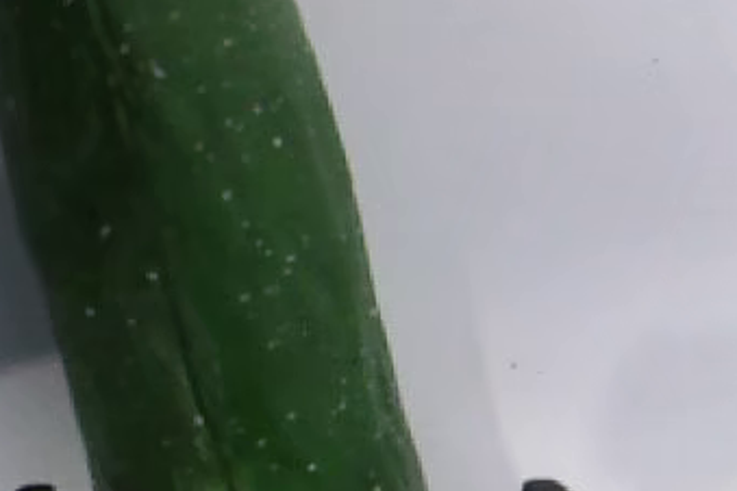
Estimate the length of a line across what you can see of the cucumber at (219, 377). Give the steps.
Actual span ≈ 3.8 cm
Opposite edges: (77, 415), (386, 333)
Span in pixels = √((386 - 77)² + (415 - 333)²) = 320 px
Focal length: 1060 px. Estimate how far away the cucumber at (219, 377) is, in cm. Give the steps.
Depth = focal length × actual span / span in pixels = 1060 × 3.8 / 320 = 12.6 cm
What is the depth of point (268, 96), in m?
0.123
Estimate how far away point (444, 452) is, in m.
0.173
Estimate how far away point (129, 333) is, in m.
0.118
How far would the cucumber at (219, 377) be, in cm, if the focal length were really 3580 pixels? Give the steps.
Depth = focal length × actual span / span in pixels = 3580 × 3.8 / 320 = 42.5 cm
